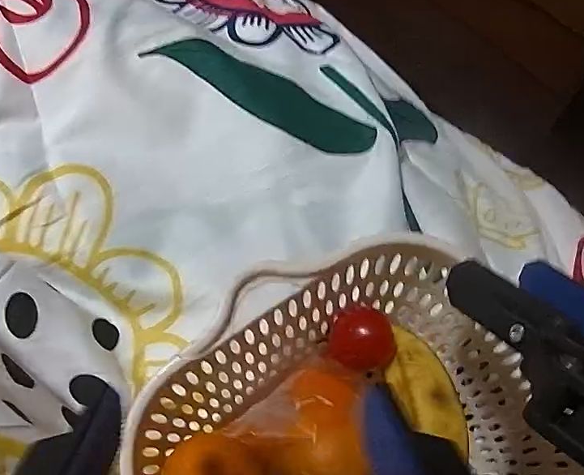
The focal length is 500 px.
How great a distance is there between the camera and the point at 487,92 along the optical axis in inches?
62.49

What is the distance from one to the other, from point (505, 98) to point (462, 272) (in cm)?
162.2

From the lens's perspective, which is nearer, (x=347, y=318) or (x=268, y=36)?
(x=347, y=318)

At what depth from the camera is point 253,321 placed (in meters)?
0.180

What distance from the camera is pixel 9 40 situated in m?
0.264

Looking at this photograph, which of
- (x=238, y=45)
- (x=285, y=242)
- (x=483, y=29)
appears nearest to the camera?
(x=285, y=242)

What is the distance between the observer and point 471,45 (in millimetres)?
1565

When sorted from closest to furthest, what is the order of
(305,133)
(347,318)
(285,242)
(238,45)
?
(347,318) < (285,242) < (305,133) < (238,45)

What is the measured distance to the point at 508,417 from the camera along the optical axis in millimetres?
206

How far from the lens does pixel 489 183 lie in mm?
370

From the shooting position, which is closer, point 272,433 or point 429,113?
point 272,433

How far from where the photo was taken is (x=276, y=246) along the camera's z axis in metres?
0.252

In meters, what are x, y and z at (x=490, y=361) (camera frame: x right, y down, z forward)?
(0.089, 0.053, 0.204)

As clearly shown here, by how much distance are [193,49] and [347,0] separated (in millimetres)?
1791

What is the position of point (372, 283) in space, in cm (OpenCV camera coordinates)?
(3.4, 1.9, 20.9)

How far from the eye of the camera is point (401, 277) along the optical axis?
0.687ft

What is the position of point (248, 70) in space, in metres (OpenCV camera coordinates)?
(-0.026, -0.107, 0.306)

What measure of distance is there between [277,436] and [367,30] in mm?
1883

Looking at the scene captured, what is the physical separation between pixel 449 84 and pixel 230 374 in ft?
5.387

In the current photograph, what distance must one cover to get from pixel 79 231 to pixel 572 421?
8.84 inches

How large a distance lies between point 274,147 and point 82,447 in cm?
21.5

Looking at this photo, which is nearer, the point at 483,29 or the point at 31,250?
the point at 31,250

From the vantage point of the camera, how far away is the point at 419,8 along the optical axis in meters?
1.641
